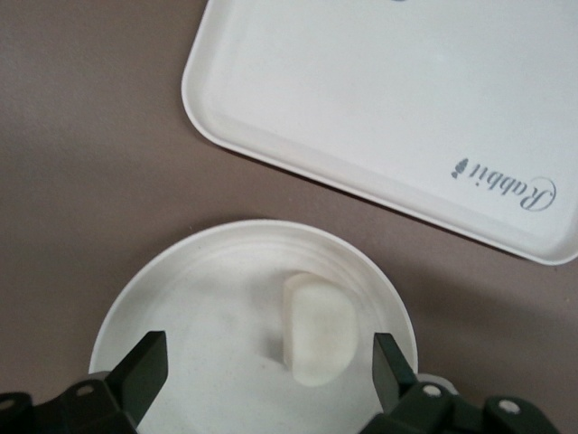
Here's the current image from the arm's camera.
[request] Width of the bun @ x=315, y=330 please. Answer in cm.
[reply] 4.8 centimeters
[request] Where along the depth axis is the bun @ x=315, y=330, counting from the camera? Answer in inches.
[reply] 8.6 inches
